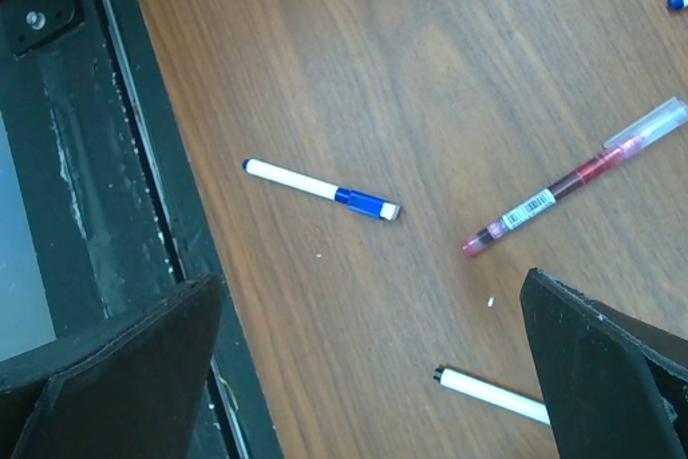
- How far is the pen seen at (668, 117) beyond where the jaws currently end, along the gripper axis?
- approx. 14.0 centimetres
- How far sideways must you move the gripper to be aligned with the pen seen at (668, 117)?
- 15.9 centimetres to the right
